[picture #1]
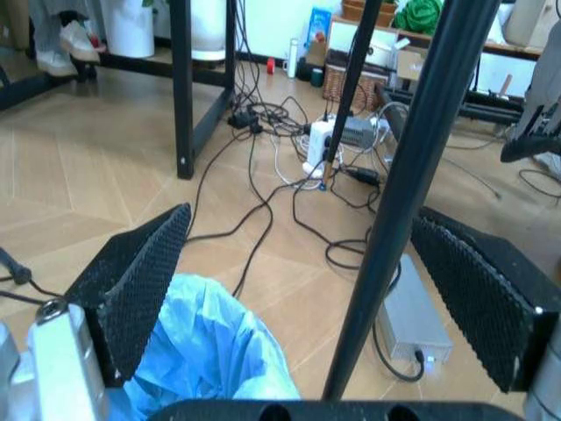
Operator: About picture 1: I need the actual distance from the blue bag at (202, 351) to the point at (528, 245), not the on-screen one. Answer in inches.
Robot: 48.4 inches.
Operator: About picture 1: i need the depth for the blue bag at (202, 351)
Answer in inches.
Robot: 14.9 inches.
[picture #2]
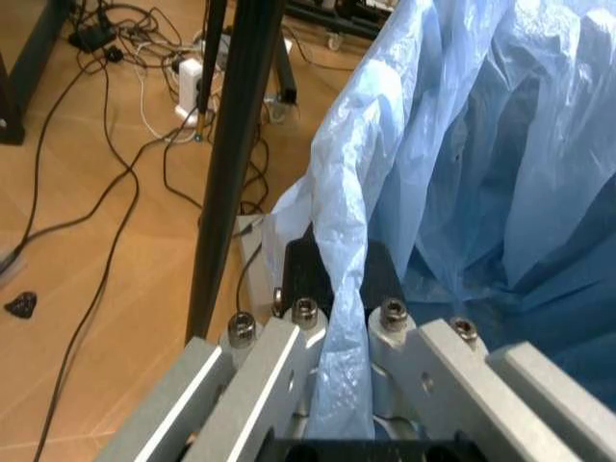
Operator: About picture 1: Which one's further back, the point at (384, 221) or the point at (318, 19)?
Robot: The point at (318, 19).
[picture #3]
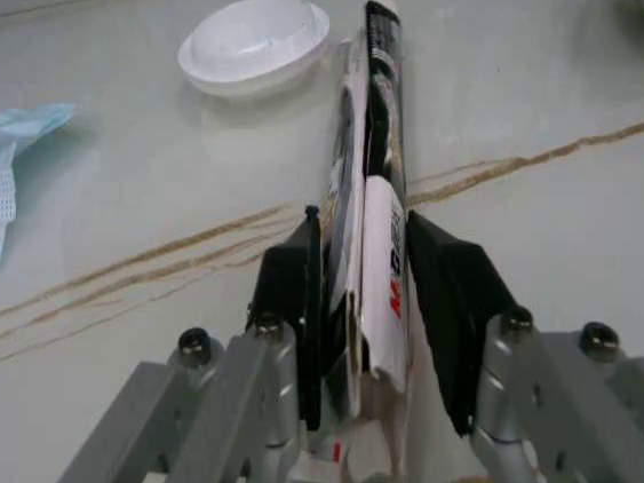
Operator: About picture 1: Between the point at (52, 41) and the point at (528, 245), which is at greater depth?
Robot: The point at (52, 41).
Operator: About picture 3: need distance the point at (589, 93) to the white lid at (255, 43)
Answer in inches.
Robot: 7.2 inches.
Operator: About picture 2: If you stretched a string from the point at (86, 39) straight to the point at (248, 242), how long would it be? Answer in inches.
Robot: 39.1 inches.
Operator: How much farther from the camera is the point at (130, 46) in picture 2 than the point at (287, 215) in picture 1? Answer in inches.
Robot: 13.8 inches.
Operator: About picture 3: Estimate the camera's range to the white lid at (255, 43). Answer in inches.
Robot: 9.1 inches.
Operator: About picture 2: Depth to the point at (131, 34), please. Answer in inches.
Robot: 54.8 inches.
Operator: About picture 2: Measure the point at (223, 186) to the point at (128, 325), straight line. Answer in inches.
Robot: 21.0 inches.
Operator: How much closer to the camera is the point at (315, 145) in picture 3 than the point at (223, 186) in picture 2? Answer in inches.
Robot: 8.1 inches.
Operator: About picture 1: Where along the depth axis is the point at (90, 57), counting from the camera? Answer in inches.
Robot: 49.7 inches.
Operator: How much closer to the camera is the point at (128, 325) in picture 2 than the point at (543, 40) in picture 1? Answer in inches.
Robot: 51.8 inches.
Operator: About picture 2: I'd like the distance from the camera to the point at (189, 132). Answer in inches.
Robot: 46.1 inches.
